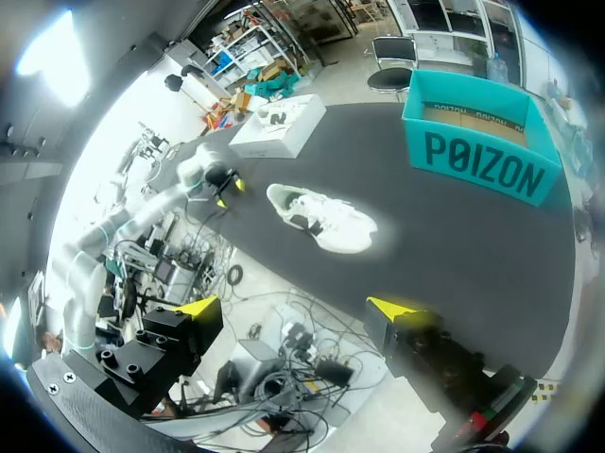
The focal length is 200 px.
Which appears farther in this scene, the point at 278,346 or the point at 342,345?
the point at 278,346

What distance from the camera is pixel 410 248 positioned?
37.6cm

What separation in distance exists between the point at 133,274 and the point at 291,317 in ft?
13.697

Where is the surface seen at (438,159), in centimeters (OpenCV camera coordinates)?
(33.0, -16.0, 35.7)

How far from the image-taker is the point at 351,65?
243.0 cm

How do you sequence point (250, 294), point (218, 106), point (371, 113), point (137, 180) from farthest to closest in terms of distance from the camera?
point (218, 106), point (137, 180), point (250, 294), point (371, 113)

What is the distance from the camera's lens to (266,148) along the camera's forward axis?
2.391ft

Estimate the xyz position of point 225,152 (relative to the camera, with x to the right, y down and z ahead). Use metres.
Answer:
(-0.424, -0.460, 1.089)

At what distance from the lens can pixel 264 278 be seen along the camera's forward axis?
5.022 feet

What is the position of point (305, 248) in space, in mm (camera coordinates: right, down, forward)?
(25, 52, 518)

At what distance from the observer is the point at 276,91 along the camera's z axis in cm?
292.2

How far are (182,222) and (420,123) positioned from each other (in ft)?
10.620

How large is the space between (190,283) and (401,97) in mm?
2576

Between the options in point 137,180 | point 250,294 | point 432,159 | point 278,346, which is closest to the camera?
point 432,159

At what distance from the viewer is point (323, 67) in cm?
284.4

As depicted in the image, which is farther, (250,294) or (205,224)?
(250,294)

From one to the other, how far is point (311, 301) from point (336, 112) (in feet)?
3.336

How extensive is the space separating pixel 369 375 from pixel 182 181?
4.307ft

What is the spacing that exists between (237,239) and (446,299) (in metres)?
0.643

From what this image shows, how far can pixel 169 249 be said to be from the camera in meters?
2.157

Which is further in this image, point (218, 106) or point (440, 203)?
point (218, 106)

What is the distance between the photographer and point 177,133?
3733 millimetres

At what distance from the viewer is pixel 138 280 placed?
130.48 inches
